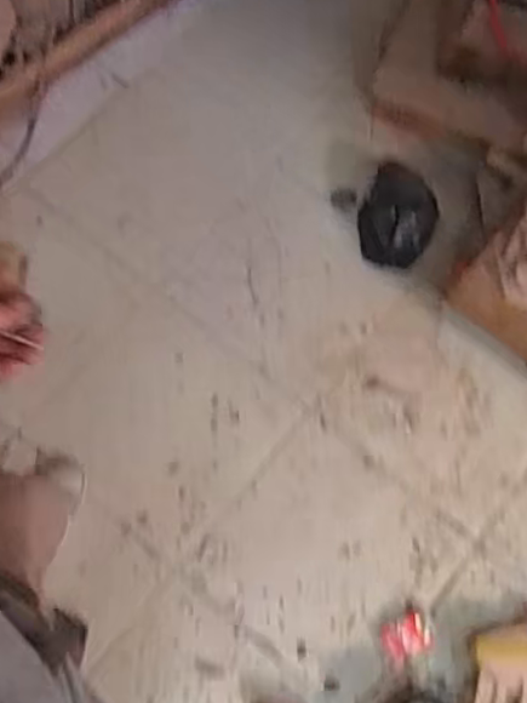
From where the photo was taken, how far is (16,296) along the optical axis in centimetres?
59.9

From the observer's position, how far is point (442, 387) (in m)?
1.524

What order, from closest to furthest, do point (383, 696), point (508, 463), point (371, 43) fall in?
point (383, 696) → point (508, 463) → point (371, 43)

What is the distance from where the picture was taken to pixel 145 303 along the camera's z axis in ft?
5.081

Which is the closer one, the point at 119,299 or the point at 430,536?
the point at 430,536

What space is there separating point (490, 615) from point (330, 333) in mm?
603

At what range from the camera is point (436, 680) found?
1283 millimetres

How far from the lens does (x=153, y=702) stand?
1.233 metres

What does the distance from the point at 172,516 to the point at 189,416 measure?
0.642 ft

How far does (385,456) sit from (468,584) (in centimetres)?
27.2

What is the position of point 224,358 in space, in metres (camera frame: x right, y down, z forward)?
(-0.078, 0.015, 1.514)

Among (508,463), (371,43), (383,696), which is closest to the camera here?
(383,696)

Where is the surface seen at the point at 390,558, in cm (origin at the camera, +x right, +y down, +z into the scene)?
(22.8, 37.5, 137.4)

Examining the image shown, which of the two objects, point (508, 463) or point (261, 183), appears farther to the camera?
point (261, 183)

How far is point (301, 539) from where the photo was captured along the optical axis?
1.387 m

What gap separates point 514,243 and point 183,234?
65.1 cm

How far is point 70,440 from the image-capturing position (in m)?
1.402

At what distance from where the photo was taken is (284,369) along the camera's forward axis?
152.2 centimetres

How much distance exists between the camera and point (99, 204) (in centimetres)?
159.8

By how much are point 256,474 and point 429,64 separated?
85.9 cm

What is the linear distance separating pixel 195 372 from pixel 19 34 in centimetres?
77.3

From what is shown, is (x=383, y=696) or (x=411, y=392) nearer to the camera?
(x=383, y=696)

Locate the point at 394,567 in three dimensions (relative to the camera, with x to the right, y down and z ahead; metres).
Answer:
(0.234, 0.391, 1.369)
